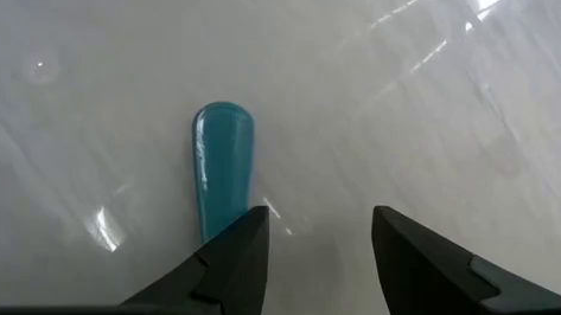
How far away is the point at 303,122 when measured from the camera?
0.399 feet

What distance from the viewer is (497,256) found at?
0.422 feet

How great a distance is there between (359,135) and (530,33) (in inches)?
3.34

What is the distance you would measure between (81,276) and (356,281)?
7.7cm

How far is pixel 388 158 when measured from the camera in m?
0.126

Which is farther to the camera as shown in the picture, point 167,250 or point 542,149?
point 542,149

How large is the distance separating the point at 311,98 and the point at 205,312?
85 mm

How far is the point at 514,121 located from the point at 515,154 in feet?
0.041

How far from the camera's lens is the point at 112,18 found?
115mm

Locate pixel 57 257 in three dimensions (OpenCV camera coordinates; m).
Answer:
(-0.058, 0.026, 0.102)

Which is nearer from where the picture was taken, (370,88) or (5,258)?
(5,258)

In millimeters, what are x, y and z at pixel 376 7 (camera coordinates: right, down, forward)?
(33, -52, 133)

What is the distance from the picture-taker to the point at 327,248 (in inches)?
4.61

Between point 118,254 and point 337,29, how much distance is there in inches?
3.80

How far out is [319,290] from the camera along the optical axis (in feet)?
0.376

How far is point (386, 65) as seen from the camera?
0.131 metres

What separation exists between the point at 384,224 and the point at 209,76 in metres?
0.067

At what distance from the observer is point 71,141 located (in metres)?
0.107

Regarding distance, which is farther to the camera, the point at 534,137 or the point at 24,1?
the point at 534,137

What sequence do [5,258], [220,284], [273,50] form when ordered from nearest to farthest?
[220,284], [5,258], [273,50]

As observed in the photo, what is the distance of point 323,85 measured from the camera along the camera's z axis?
0.125 meters

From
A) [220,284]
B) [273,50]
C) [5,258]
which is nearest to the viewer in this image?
[220,284]

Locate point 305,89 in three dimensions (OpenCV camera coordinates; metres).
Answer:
(0.008, -0.022, 0.123)
